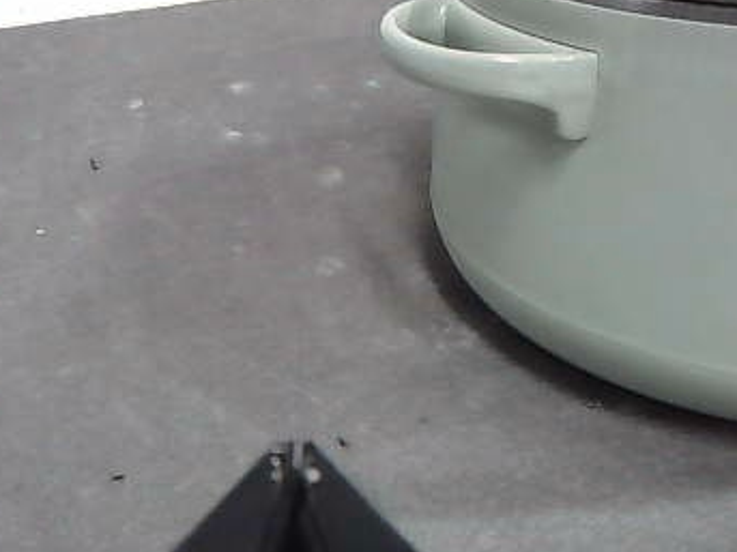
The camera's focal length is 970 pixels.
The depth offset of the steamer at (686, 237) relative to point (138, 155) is -245 mm.
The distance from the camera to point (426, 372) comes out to 344 mm.
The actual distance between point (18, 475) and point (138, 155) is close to 246 mm.
